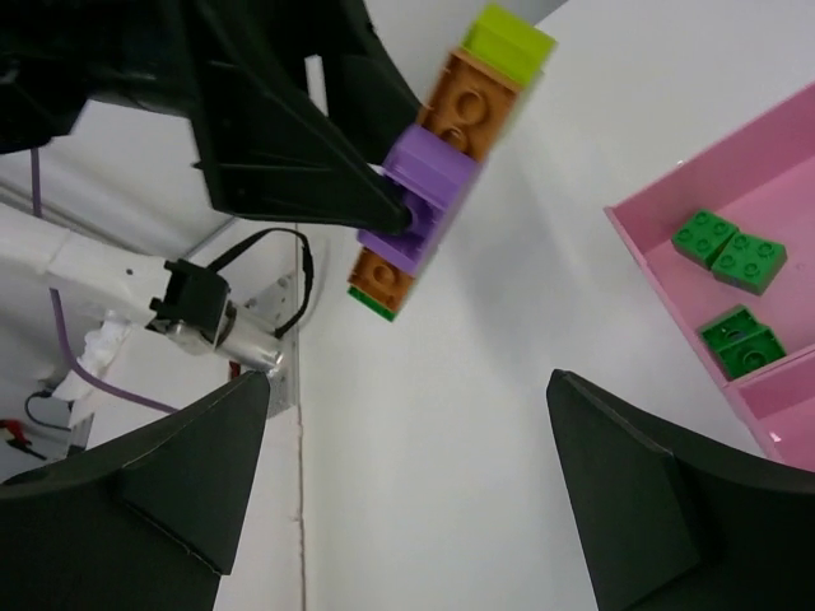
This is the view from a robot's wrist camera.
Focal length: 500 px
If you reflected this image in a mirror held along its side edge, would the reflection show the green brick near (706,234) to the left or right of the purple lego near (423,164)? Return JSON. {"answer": "left"}
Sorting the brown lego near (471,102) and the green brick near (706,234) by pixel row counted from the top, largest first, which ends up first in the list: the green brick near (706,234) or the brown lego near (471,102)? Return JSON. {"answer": "the green brick"}
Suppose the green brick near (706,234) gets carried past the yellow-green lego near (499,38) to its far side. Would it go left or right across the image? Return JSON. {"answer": "left"}
